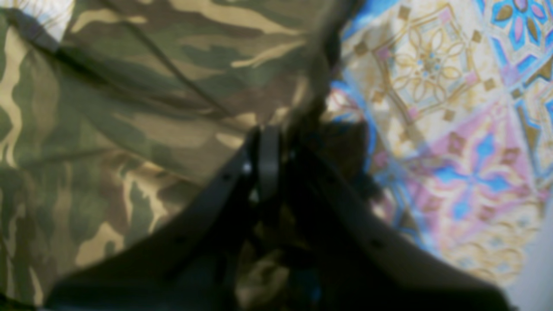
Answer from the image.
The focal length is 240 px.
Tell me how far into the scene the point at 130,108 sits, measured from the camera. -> 5.5 inches
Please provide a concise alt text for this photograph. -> A close view of crumpled camouflage fabric lying beside a colourful surface with a tile-like pattern, with a dark blurred shape in the foreground.
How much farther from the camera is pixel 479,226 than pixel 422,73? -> 1.0 inches
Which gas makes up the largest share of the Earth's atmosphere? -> Nitrogen makes up the largest share of the Earth's atmosphere.
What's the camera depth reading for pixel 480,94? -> 6.8 inches
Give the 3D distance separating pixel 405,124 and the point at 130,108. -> 7.2 inches
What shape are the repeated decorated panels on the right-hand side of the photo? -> The decorated panels are roughly square, although they appear tilted from this viewpoint.
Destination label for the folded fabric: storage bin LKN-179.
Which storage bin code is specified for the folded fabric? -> The specified storage bin code is LKN-179.
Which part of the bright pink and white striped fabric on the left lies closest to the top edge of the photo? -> The fabric on the left is not pink and white striped; it has a camouflage pattern in green and brown tones.
